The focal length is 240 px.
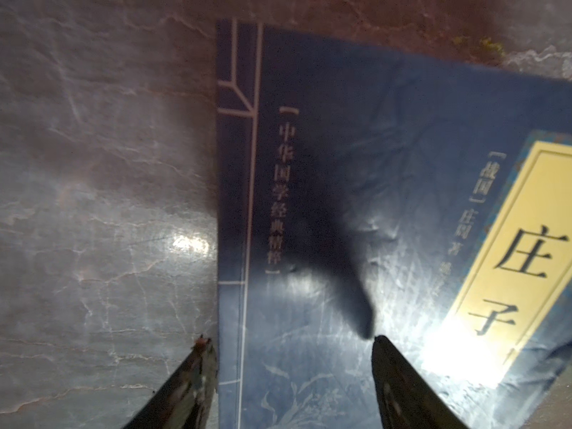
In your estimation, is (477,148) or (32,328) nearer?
(477,148)

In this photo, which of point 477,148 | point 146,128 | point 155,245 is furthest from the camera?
point 155,245

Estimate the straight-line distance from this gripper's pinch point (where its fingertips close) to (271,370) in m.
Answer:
0.03

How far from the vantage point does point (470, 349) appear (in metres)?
0.11

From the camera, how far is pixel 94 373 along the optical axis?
15.3cm

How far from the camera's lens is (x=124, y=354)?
5.92 inches

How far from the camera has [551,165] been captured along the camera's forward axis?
79 millimetres

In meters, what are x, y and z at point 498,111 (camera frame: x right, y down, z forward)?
(0.069, -0.032, 0.076)

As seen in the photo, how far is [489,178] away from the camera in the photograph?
82mm

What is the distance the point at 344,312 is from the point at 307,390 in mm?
48

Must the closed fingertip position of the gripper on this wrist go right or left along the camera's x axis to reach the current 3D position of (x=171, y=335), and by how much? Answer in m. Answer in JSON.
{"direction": "left", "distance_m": 0.073}

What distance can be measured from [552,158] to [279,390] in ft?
0.47

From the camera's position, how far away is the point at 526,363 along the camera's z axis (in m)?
0.11

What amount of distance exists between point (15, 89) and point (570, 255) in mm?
214

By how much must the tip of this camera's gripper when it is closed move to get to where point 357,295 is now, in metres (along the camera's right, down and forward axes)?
(0.028, -0.017, 0.009)

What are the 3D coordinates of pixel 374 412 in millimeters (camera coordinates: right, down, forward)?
(49, 102, 131)

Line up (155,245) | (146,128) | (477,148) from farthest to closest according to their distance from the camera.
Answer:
(155,245) > (146,128) > (477,148)

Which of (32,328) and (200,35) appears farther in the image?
(32,328)

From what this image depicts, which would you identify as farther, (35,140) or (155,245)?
(155,245)

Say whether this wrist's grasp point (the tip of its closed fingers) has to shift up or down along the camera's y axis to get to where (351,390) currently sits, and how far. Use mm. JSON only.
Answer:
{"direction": "down", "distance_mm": 36}

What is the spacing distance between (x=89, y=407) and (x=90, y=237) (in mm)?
125

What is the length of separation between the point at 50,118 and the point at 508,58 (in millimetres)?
204

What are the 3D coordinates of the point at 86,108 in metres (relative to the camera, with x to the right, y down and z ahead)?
(-0.077, -0.039, 0.096)

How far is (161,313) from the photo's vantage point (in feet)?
0.47

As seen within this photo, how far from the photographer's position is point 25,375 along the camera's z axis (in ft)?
0.47

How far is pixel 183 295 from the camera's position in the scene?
14.0 cm

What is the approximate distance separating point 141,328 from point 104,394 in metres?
0.06
